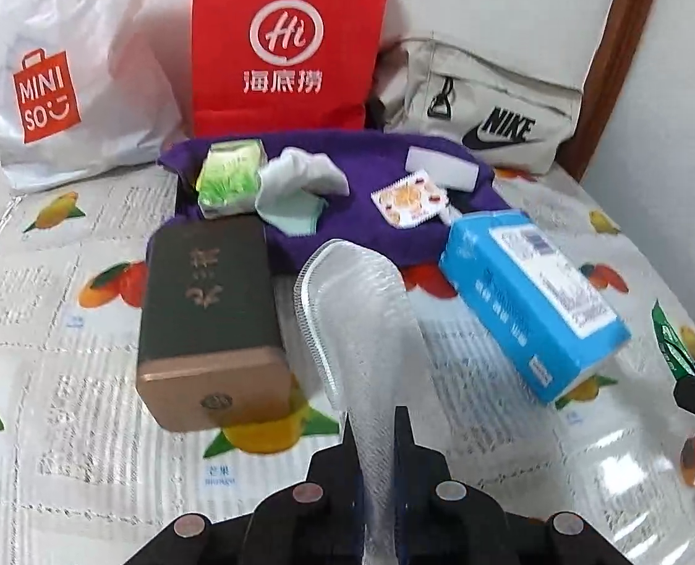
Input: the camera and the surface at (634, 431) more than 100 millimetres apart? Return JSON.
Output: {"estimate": true}
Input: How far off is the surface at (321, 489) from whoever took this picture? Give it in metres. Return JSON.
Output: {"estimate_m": 0.073}
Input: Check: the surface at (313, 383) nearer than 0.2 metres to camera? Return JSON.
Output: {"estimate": false}
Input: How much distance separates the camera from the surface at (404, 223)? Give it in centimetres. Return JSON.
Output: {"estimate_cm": 36.8}
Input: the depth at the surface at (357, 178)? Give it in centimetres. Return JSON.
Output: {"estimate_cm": 43.1}
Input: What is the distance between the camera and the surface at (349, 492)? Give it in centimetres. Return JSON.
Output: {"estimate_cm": 7.3}
